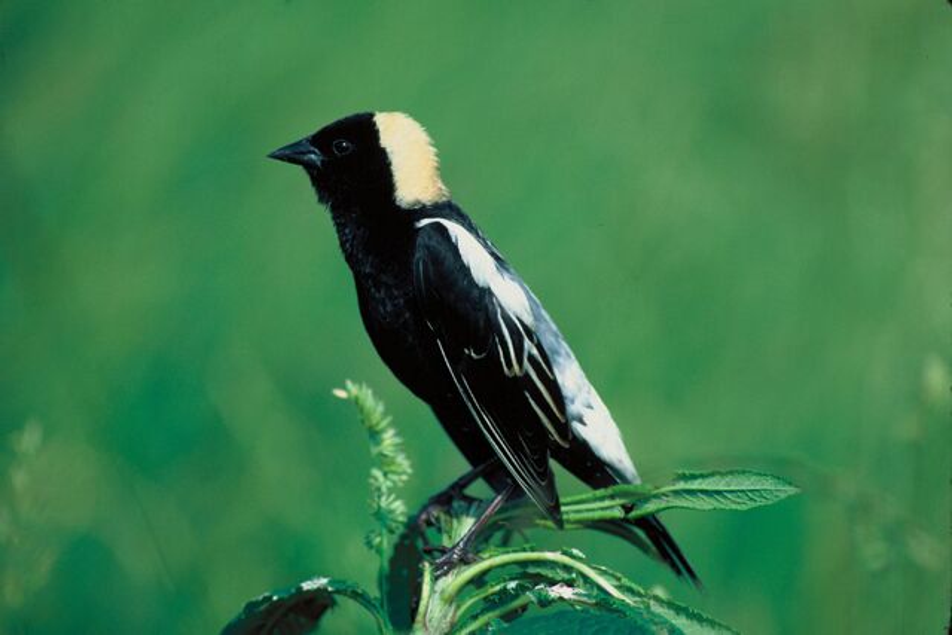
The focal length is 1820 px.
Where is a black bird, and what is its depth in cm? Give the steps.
Location: (461, 323)
Opposite edges: (327, 127), (689, 577)
Apparent size = sqrt((689 - 327)**2 + (577 - 127)**2) = 578 px
Real size ~ 17.2 cm
Distance = focal length * real size / apparent size = 1820 * 17.2 / 578 = 54.2 cm
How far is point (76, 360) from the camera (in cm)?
58.0
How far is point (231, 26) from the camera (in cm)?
58.1
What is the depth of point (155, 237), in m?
0.619
